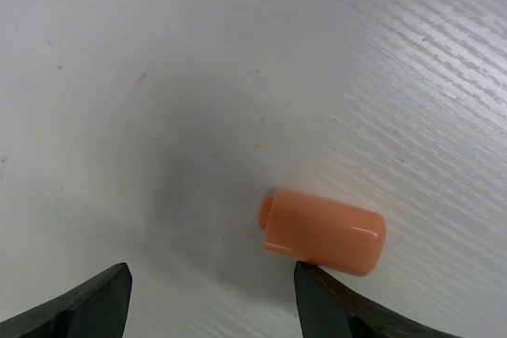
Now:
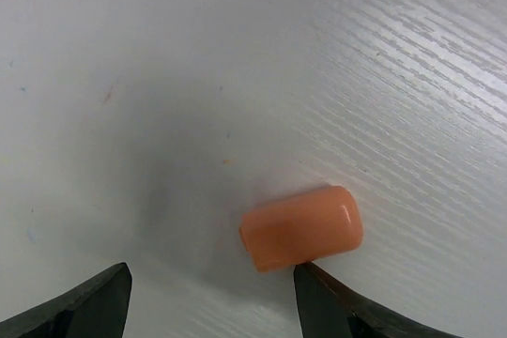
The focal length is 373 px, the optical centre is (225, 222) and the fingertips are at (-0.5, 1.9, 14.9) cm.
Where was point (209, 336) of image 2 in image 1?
[229, 326]
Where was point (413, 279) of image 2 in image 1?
[446, 277]
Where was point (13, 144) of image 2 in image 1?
[45, 123]
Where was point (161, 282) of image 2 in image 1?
[174, 274]
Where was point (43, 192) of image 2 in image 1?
[69, 175]
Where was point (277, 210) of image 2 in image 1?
[306, 200]
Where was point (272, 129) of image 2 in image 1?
[307, 116]
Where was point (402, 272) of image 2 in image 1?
[435, 269]
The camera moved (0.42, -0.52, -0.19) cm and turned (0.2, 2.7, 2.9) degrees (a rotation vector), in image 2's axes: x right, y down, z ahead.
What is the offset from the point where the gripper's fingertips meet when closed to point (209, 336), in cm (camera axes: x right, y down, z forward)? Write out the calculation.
In image 1: (229, 326)
Lens distortion: small
Without the rotation = (229, 326) rotated by (-0.2, -2.7, -2.9) degrees = (217, 328)
Shift in x = 217 − 209 = 8 px, too small to triangulate
Depth ≈ 16.7 cm
Right of the camera = (x − centre x) × depth / focal length = (209 − 225) × 16.7 / 373 = -0.7 cm
Down from the camera = (y − centre y) × depth / focal length = (336 − 222) × 16.7 / 373 = 5.1 cm
From the fingertips = (right, down, depth) − fingertips = (-0.7, 5.1, 16.7) − (-0.5, 1.9, 14.9) = (-0.2, 3.2, 1.8) cm
Between the fingers? no
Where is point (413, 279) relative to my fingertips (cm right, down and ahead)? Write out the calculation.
In image 1: (446, 277)
Lens distortion: small
Without the rotation = (446, 277) rotated by (-0.2, -2.7, -2.9) degrees = (425, 266)
Shift in y = 266 − 279 = -13 px
Pixels from centre = 266 − 222 = 44 px
Depth = (focal length × move down − pixels from centre × move ahead) / shift = (373 × (-0.52) − 44 × (-0.19)) / (-13) = (-193.96 − (-8.36)) / (-13) = -185.6 / (-13) = 14.3 cm
Right of the camera = (x − centre x) × depth / focal length = (413 − 225) × 14.3 / 373 = 7.2 cm
Down from the camera = (y − centre y) × depth / focal length = (279 − 222) × 14.3 / 373 = 2.2 cm
From the fingertips = (right, down, depth) − fingertips = (7.2, 2.2, 14.3) − (-0.5, 1.9, 14.9) = (7.7, 0.3, -0.6) cm
Between the fingers? no
